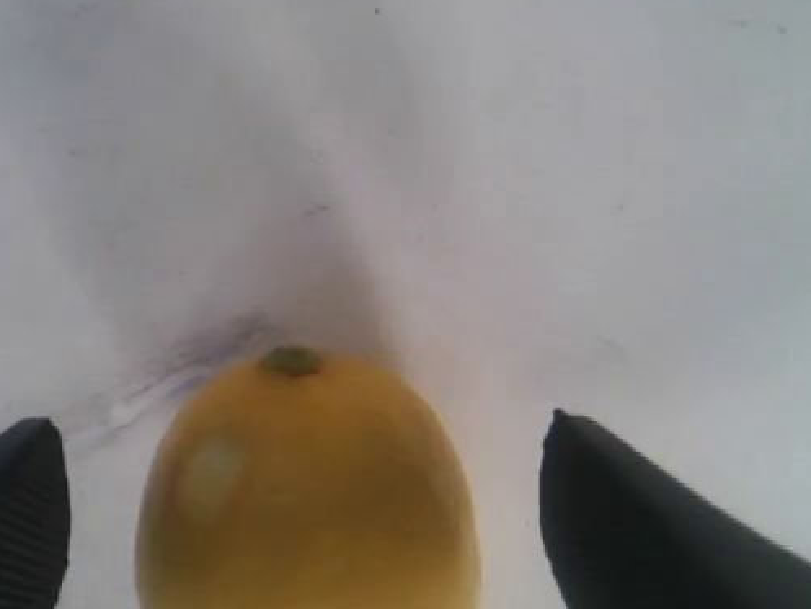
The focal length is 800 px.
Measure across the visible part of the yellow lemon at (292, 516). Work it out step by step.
Real size ≈ 5.1 cm
Opposite edges: (141, 516), (474, 516)
Size in the image = 474 − 141 = 333 px
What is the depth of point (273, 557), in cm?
10.7
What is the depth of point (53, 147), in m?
0.168
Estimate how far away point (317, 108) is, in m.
0.149
